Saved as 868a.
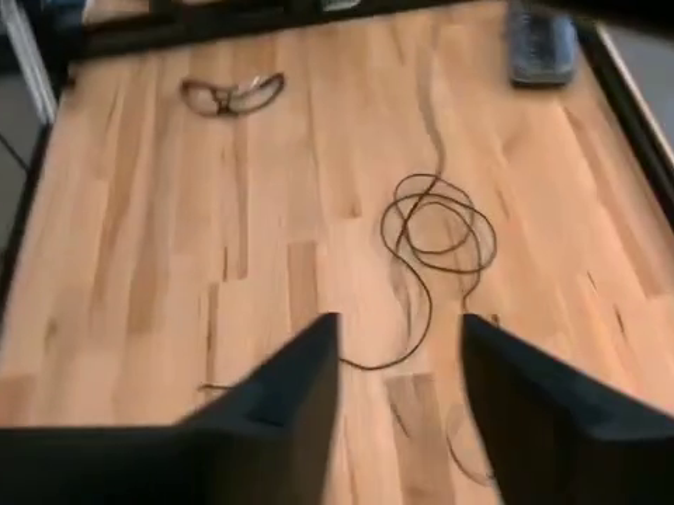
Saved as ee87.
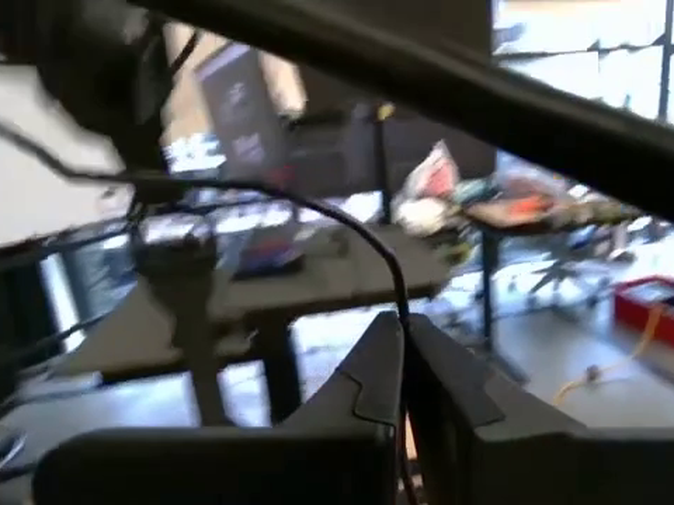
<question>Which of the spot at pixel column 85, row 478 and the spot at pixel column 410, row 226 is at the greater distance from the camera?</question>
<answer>the spot at pixel column 410, row 226</answer>
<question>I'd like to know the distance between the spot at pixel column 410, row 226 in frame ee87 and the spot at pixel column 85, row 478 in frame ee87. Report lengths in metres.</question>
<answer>around 2.923 meters</answer>
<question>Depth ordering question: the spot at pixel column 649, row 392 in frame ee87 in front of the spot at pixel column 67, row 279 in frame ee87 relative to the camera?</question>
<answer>yes</answer>
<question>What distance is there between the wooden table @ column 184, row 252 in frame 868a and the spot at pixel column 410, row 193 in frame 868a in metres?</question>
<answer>around 0.263 meters</answer>
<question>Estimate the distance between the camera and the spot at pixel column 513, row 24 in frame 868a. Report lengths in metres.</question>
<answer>around 0.579 meters</answer>
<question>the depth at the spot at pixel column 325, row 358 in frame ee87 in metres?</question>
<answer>around 2.717 meters</answer>
